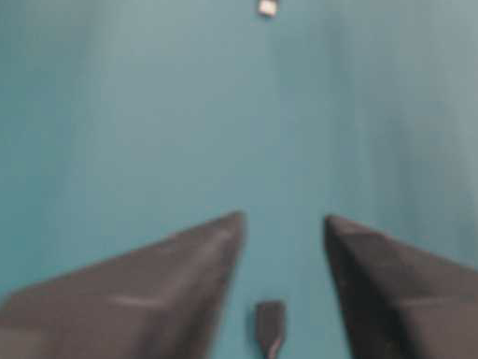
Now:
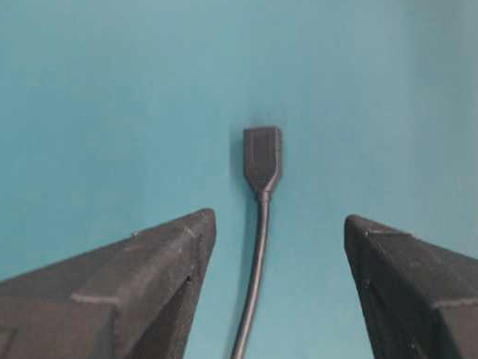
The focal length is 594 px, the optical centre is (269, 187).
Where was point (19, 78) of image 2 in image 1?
[87, 252]
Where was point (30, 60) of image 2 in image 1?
[97, 239]
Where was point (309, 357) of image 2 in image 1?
out of view
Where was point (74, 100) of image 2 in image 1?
hidden
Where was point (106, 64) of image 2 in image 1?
hidden
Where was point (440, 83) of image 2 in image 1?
hidden
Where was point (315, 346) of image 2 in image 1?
out of view
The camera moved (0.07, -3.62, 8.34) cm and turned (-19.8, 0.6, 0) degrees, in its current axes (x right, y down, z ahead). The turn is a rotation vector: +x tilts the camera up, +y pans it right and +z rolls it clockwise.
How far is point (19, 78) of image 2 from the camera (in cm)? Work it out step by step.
Match in image 1: (87, 252)
Lens distortion: small
Without the rotation = (87, 252) rotated by (19.8, -0.6, 0) degrees = (76, 44)
Disparity in x = 76 - 19 = 57 px
Pixels from centre = 76 - 269 = -193 px
Depth = (focal length * move right - pixels from centre * move ahead) / disparity = (594 * 0.07 - (-193) * 8.34) / 57 = (41.58 - (-1609.62)) / 57 = 1651.2 / 57 = 29.0 cm
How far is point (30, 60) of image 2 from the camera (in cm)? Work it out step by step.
Match in image 1: (97, 239)
Lens distortion: small
Without the rotation = (97, 239) rotated by (19.8, -0.6, 0) degrees = (85, 30)
Disparity in x = 85 - 30 = 55 px
Pixels from centre = 85 - 269 = -184 px
Depth = (focal length * move right - pixels from centre * move ahead) / disparity = (594 * 0.07 - (-184) * 8.34) / 55 = (41.58 - (-1534.56)) / 55 = 1576.14 / 55 = 28.7 cm
